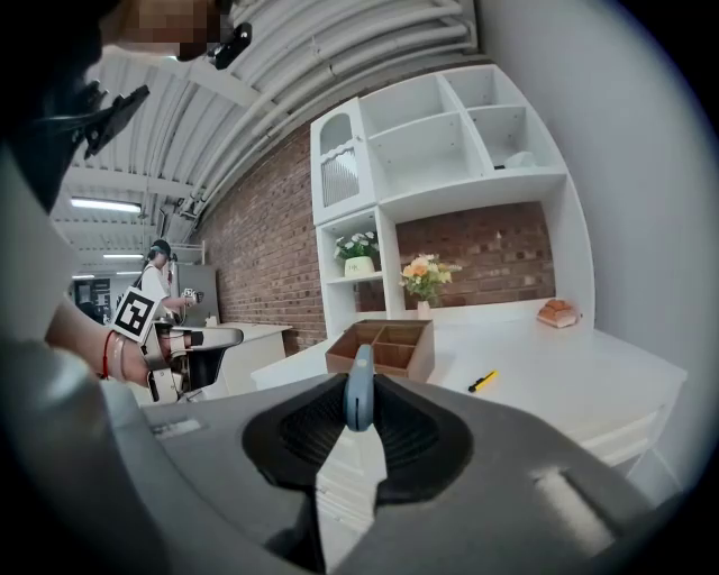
the spot at 438,149/the box at 382,346 farther from lens	spot at 438,149
measured depth of the spot at 224,172 (cm)	144.6
farther from viewpoint the spot at 245,361 vs the spot at 279,372	spot at 245,361
